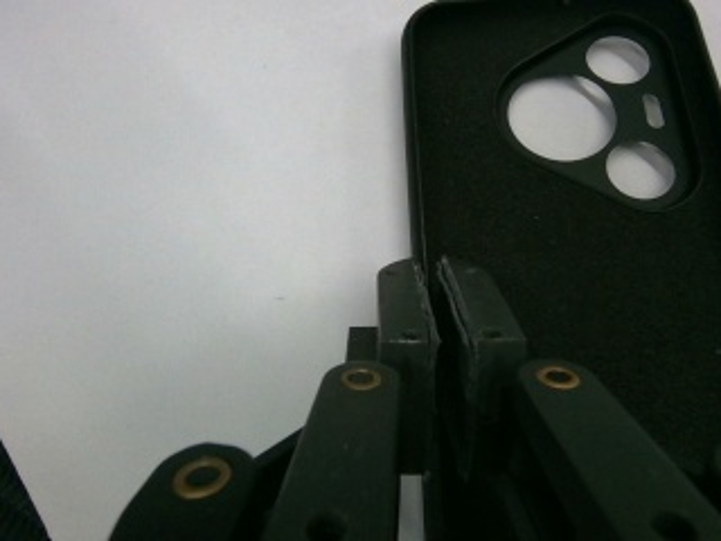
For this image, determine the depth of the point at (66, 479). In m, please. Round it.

0.11

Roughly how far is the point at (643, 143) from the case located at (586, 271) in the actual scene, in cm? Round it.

5

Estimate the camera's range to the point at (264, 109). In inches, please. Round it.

5

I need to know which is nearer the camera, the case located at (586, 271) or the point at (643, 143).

case located at (586, 271)

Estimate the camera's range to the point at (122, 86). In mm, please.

140

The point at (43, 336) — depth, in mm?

116

